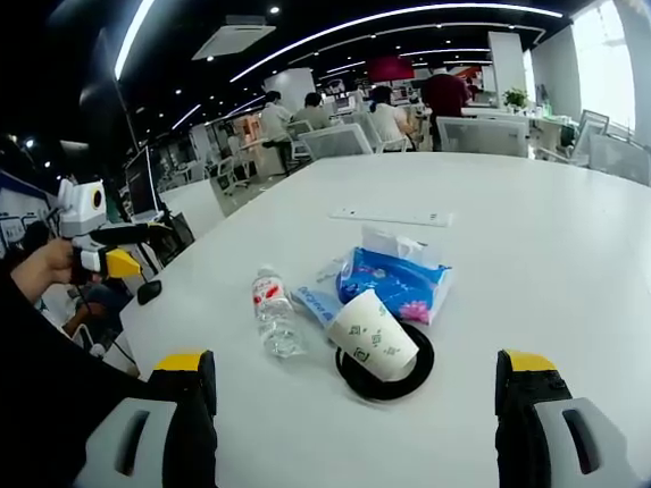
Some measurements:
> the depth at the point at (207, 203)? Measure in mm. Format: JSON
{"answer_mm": 2155}
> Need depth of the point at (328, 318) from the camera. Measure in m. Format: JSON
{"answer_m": 0.318}
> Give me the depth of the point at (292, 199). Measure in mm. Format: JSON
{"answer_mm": 831}
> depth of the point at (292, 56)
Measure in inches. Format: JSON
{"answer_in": 167.2}
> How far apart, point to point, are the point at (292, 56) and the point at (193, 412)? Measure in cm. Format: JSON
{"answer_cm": 609.8}
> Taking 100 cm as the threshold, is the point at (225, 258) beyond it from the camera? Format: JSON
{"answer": false}
